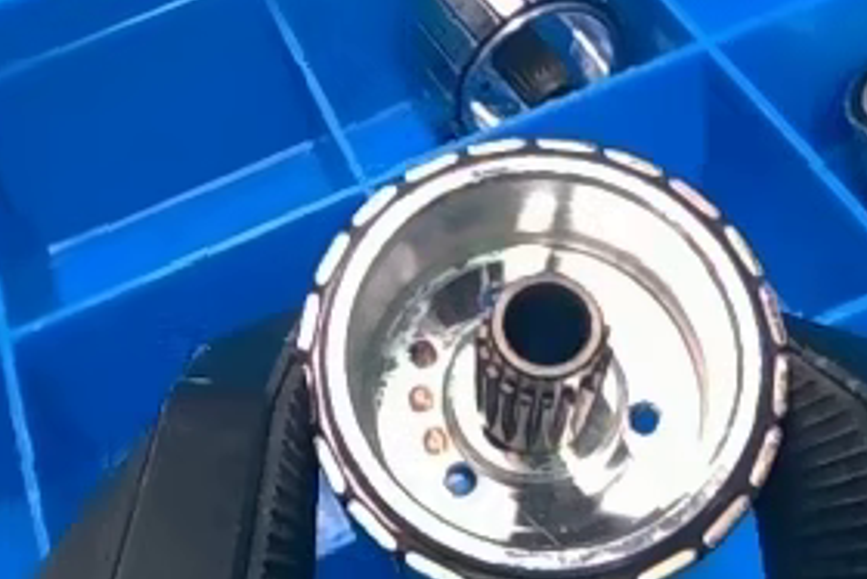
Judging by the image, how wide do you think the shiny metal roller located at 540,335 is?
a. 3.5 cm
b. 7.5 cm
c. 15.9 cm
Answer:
a. 3.5 cm
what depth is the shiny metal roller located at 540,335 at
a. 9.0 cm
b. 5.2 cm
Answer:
a. 9.0 cm
